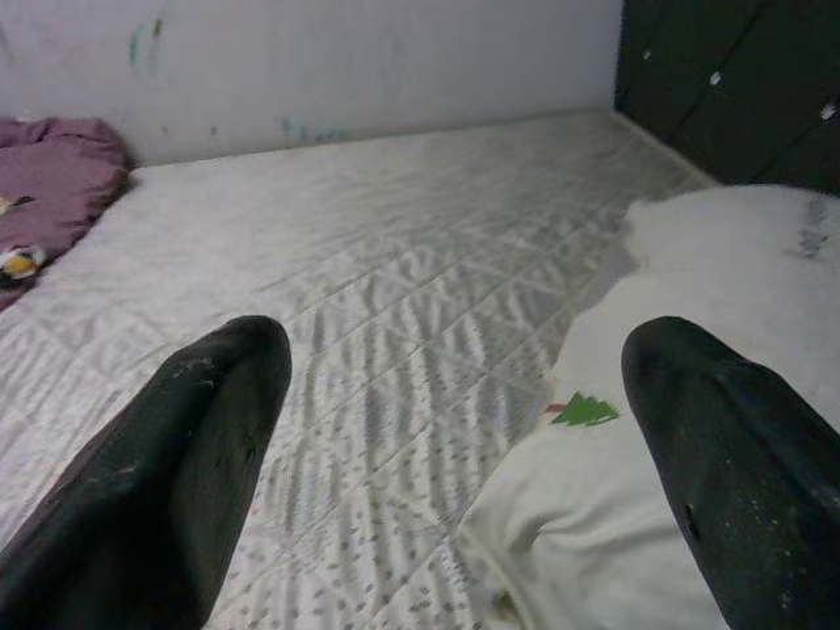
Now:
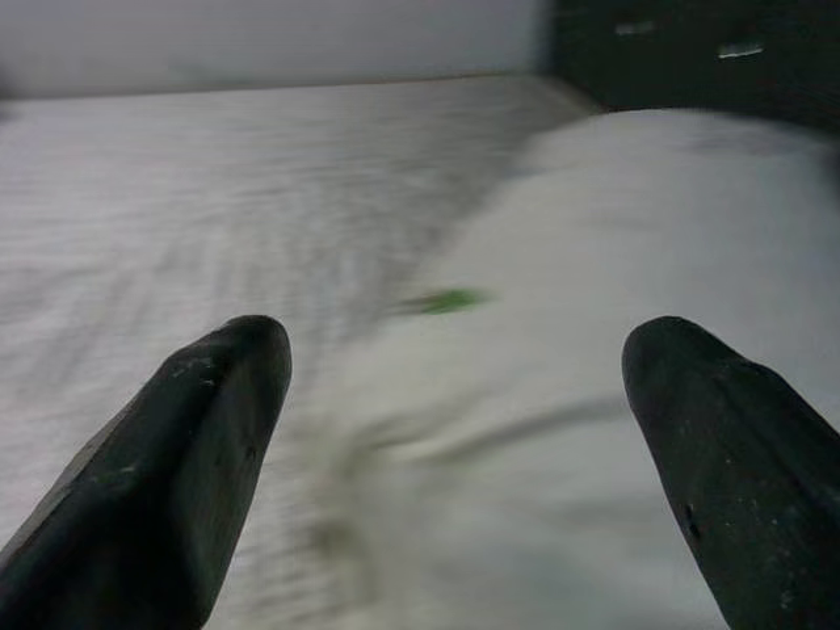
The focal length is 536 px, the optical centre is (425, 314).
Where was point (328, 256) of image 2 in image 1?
[448, 326]
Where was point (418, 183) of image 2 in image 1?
[515, 241]
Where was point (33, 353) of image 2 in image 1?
hidden
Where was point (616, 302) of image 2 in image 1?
hidden
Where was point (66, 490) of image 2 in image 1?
on the gripper
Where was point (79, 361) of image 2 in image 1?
hidden
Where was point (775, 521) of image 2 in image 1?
on the gripper
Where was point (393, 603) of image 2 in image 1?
out of view
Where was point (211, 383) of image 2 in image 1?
on the gripper
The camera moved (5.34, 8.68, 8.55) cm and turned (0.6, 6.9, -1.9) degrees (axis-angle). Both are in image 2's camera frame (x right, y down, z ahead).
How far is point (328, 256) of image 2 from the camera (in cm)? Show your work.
Same point in image 1: (448, 326)
Lens distortion: small
Corrected for the turn = (448, 326) rotated by (-0.6, -6.9, 1.9) degrees = (383, 331)
Shift in y = 331 − 256 = 75 px
Pixels from centre = 331 − 314 = 17 px
Depth = (focal length × move down − pixels from centre × move ahead) ÷ shift = (536 × 8.68 − 17 × 8.55) ÷ 75 = (4652.48 − 145.35) ÷ 75 = 4507.13 ÷ 75 = 60.1 cm
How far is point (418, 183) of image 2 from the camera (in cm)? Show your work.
Same point in image 1: (515, 241)
Lens distortion: small
Corrected for the turn = (515, 241) rotated by (-0.6, -6.9, 1.9) degrees = (452, 250)
Shift in y = 250 − 183 = 67 px
Pixels from centre = 250 − 314 = -64 px
Depth = (focal length × move down − pixels from centre × move ahead) ÷ shift = (536 × 8.68 − (-64) × 8.55) ÷ 67 = (4652.48 − (-547.2)) ÷ 67 = 5199.68 ÷ 67 = 77.6 cm
